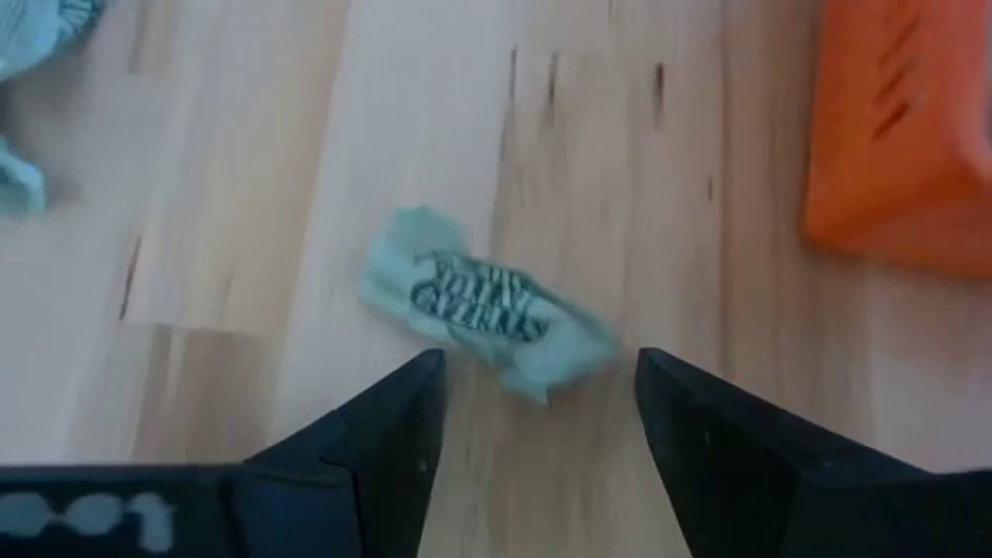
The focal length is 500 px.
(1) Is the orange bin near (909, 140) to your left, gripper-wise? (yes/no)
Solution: No
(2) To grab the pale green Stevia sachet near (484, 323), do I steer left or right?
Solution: From what I can see, left.
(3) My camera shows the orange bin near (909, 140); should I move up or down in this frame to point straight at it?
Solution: Up, toward the orange bin near (909, 140).
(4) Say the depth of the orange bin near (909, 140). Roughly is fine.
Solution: Looks like 0.08 m.
